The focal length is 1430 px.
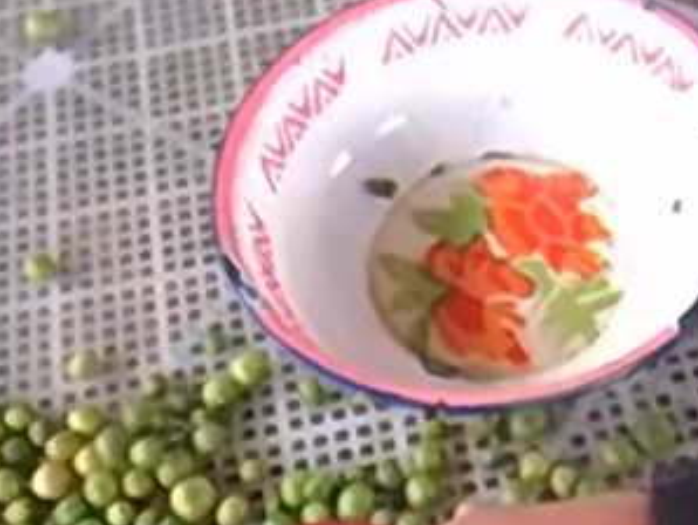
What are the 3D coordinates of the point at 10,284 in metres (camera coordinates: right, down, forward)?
(-0.134, 0.008, 0.587)

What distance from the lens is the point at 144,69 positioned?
0.643 meters

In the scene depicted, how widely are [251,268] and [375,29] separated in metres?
0.116

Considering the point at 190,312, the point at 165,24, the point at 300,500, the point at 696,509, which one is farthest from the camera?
the point at 165,24

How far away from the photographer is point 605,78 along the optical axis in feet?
1.839

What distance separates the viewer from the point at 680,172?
1.746ft

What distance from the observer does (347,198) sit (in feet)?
1.855

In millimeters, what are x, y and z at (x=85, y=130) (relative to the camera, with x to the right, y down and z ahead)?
(-113, -57, 629)

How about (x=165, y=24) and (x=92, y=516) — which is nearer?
(x=92, y=516)

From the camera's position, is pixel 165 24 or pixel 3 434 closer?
pixel 3 434

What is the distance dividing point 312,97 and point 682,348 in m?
0.171

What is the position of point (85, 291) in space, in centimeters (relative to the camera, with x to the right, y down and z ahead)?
(-10.3, 1.1, 58.1)

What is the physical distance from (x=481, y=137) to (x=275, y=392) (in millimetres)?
133

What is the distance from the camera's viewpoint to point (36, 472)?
1.731 feet

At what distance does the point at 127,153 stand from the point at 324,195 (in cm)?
10.6

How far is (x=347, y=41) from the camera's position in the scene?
1.831ft

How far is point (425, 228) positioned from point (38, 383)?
15.7 cm

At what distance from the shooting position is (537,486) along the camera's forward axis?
1.610 ft

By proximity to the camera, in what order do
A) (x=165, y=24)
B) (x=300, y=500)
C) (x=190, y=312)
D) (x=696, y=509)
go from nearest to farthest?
(x=696, y=509), (x=300, y=500), (x=190, y=312), (x=165, y=24)

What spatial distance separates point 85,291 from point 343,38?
0.143 m

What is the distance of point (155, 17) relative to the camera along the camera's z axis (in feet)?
2.170

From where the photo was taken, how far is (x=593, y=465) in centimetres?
49.3
